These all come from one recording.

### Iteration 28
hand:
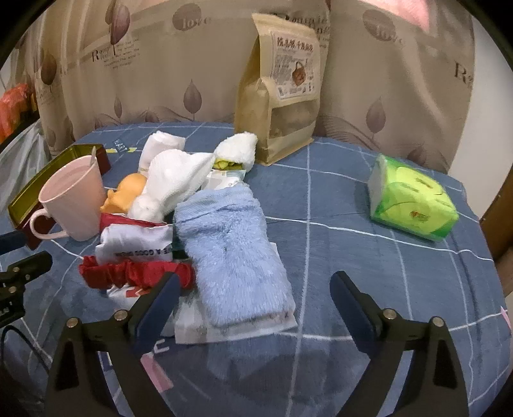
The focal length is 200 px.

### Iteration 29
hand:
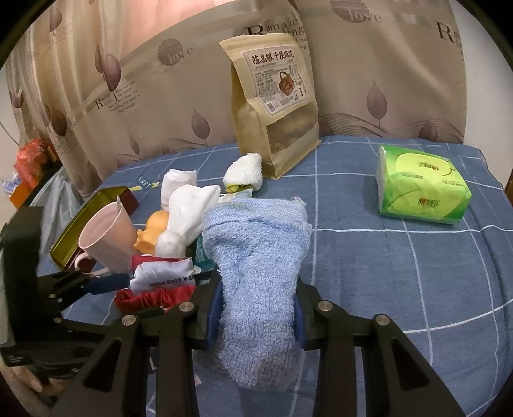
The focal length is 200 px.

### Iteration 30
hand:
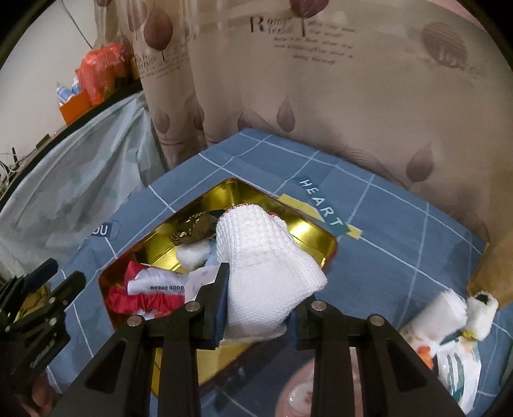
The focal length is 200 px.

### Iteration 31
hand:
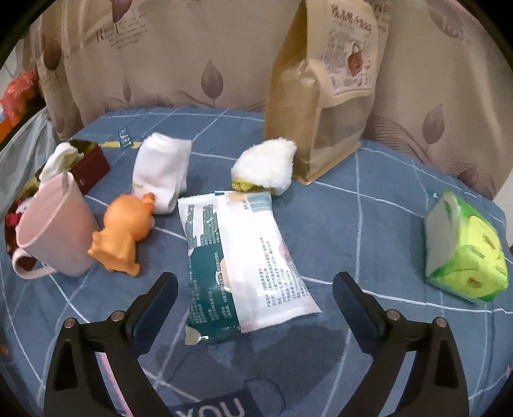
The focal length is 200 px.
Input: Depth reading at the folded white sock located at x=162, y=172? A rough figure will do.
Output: about 172 millimeters
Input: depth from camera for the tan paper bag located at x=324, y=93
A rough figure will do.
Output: about 142 millimeters
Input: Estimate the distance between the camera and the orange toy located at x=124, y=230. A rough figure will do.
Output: about 142 millimeters
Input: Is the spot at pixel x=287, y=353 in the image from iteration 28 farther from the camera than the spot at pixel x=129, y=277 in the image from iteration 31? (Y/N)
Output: N
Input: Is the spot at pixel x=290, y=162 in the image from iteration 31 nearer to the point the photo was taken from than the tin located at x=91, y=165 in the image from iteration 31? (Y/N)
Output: Y
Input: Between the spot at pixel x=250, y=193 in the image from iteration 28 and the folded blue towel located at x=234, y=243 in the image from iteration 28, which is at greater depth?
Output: the spot at pixel x=250, y=193 in the image from iteration 28
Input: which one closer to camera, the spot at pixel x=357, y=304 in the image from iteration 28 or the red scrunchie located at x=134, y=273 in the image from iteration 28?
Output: the spot at pixel x=357, y=304 in the image from iteration 28
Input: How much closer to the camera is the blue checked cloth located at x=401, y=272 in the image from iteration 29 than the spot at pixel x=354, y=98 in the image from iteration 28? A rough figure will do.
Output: 173 millimeters
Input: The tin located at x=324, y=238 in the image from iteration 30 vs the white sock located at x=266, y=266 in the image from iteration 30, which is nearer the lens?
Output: the white sock
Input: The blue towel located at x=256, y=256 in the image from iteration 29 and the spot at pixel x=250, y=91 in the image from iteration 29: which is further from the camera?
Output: the spot at pixel x=250, y=91 in the image from iteration 29
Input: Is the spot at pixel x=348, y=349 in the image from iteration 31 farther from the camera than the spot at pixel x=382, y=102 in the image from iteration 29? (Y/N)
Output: N
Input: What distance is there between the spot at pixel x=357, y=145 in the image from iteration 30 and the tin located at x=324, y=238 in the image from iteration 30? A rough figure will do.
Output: about 233 millimeters
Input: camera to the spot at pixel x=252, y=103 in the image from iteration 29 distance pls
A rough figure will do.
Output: about 244 millimeters
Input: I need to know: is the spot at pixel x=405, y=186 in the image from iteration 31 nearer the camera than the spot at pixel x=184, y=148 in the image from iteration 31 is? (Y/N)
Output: N
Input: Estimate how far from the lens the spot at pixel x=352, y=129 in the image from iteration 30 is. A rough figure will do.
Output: about 308 millimeters
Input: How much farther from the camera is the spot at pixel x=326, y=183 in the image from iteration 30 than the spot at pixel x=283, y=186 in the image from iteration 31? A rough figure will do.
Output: 132 millimeters
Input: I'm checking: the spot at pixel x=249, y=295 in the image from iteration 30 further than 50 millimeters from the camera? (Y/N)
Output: Y
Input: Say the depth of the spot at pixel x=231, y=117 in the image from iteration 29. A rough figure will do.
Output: about 445 millimeters
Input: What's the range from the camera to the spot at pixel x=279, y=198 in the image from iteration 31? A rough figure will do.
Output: about 211 millimeters
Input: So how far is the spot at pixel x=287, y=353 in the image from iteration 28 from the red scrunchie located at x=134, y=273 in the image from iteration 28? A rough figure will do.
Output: about 131 millimeters
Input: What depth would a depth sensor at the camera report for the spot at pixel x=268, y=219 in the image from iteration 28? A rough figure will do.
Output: about 226 millimeters
